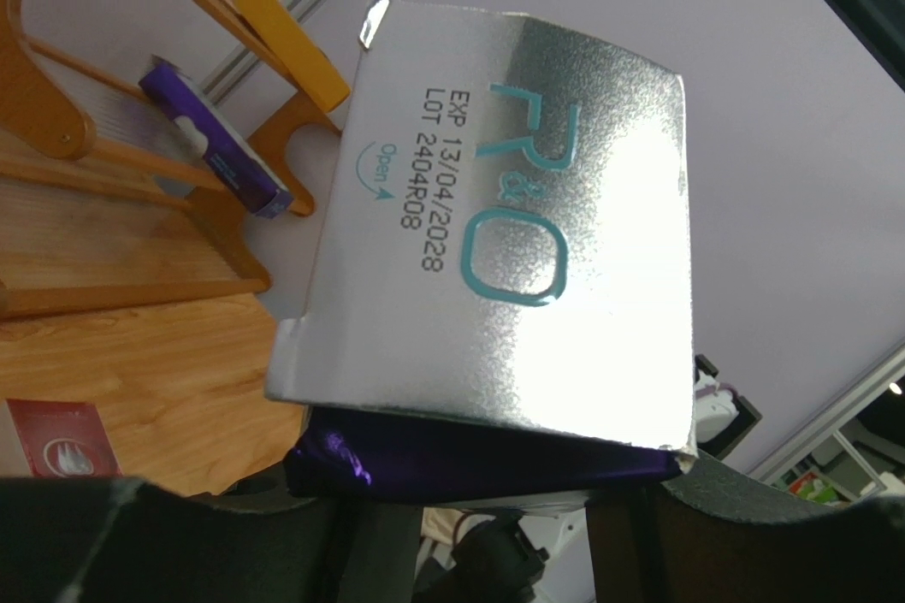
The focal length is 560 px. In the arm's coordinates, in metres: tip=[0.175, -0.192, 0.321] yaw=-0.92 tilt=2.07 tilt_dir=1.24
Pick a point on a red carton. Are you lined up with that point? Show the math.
Red carton: at (39, 439)
Going straight down, the gripper lands: below the picture
Offset right in the picture ~ -0.142 m
Offset up in the picture ~ 0.186 m
Picture right, in the arm's axes = (cos(yaw), sin(yaw)) = (cos(-0.92), sin(-0.92)) = (0.606, -0.796)
Picture up, in the arm's axes = (-sin(yaw), cos(yaw)) = (0.796, 0.606)
Move = offset right * picture right + offset up * picture up = -0.142 * (0.606, -0.796) + 0.186 * (0.796, 0.606) = (0.062, 0.226) m
Goal = tip + move = (0.175, -0.192) + (0.062, 0.226) = (0.237, 0.034) m
Length of the move = sqrt(0.062**2 + 0.226**2) = 0.234 m
Lined up (within 0.02 m)? 0.234 >= 0.02, so no
